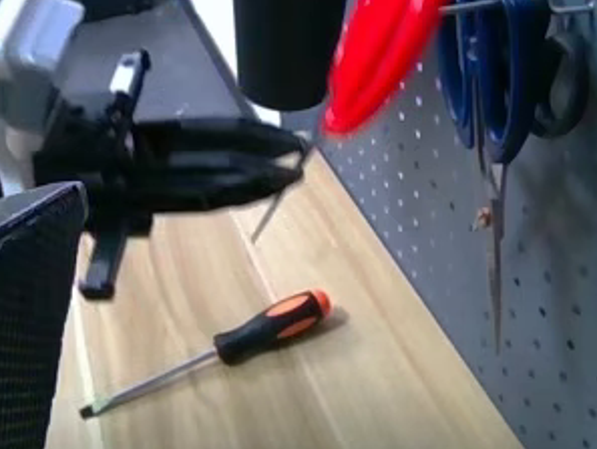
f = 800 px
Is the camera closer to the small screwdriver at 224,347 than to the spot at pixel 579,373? Nope
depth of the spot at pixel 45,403 About 0.087 meters
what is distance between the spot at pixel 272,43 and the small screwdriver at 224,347 About 0.208 meters
